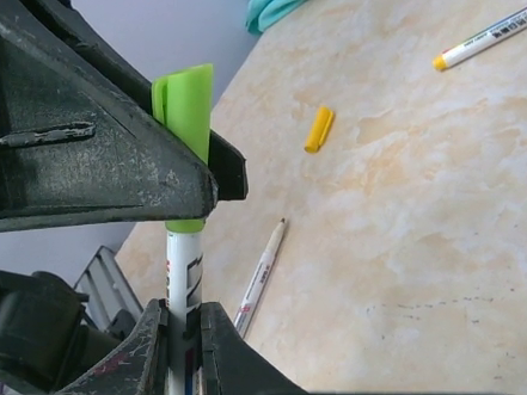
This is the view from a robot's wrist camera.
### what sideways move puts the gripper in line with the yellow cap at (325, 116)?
right 10.9 cm

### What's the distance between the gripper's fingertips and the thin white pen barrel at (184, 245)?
around 3.4 cm

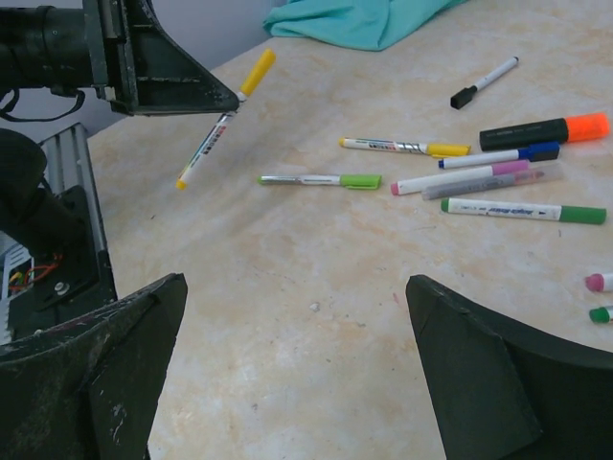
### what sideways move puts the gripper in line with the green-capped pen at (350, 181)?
right 4.9 cm

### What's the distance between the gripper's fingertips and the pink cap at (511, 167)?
around 28.1 cm

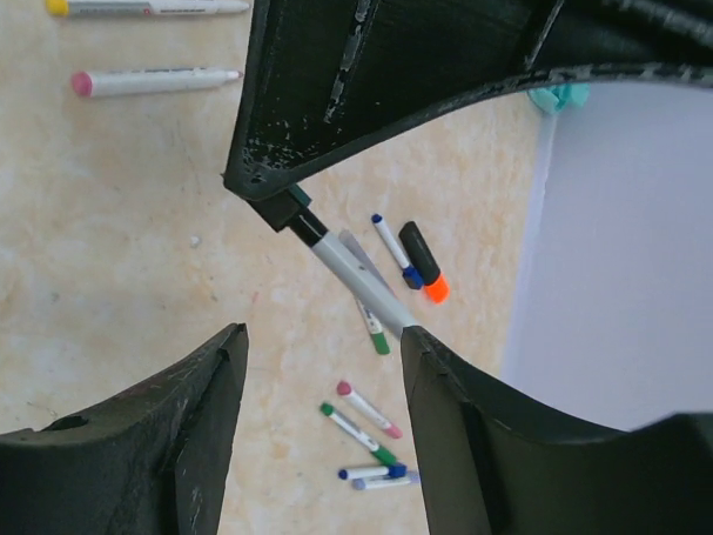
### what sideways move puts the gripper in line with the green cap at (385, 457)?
right 5.7 cm

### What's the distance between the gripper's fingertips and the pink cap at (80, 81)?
around 20.1 cm

